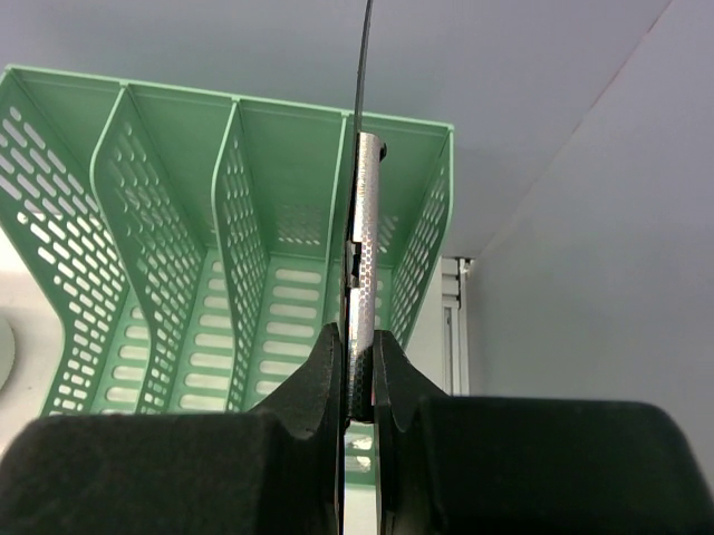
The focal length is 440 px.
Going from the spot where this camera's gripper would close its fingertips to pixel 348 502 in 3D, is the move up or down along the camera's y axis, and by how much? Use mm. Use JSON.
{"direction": "down", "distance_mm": 223}

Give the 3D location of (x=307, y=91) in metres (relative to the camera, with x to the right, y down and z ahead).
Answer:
(-0.045, -0.147, 0.359)

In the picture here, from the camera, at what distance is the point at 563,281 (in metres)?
0.379

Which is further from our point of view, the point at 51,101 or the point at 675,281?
the point at 51,101

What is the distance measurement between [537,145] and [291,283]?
32.0 centimetres

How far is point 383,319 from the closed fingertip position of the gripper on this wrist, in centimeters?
39.6

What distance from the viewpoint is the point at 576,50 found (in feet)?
1.028

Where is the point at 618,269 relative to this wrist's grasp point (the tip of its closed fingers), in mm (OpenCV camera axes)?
(184, -24, 162)

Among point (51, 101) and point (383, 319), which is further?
point (383, 319)

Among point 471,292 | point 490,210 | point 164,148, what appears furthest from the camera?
point 471,292

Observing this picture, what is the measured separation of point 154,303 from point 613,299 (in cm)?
38.8

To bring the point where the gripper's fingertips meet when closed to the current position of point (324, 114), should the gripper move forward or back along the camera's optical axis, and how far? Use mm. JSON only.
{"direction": "forward", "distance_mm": 175}

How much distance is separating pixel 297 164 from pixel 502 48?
18.4 cm

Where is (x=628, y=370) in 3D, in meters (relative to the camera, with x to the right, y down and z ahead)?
(0.177, 0.067, 0.289)

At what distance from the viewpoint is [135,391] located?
0.481 m

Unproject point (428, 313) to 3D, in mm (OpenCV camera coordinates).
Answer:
(85, 56, 567)

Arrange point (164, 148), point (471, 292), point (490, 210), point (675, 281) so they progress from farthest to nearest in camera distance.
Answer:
point (471, 292)
point (490, 210)
point (164, 148)
point (675, 281)

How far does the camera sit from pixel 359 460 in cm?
47.6

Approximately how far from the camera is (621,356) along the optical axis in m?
0.297

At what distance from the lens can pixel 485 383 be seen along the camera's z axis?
0.513 metres

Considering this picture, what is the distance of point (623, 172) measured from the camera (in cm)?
31.6

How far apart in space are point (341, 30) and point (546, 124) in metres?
0.192

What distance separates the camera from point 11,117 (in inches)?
12.21

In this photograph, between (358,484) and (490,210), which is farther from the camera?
(490,210)

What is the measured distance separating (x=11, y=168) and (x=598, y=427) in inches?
15.86

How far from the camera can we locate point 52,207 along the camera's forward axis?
36.6cm

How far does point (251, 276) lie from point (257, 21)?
242 millimetres
